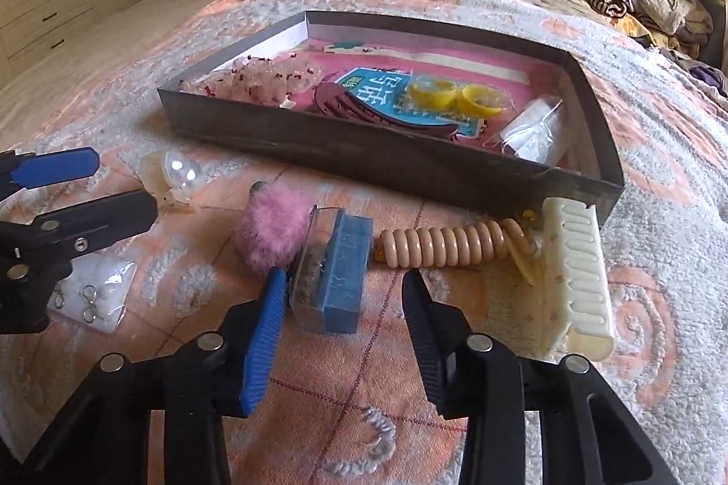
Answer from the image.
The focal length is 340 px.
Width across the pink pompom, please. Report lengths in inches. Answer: ~1.1 inches
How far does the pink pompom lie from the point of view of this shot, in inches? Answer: ~5.0 inches
